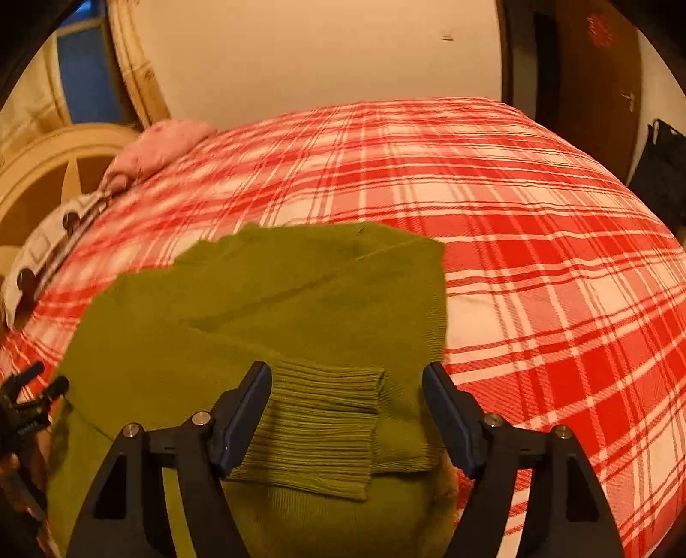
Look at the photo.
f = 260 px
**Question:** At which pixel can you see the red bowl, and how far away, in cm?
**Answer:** I can't answer that: there isn't a red bowl in the photo.

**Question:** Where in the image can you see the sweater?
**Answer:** (300, 301)

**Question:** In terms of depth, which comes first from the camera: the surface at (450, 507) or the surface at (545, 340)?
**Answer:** It's the surface at (450, 507).

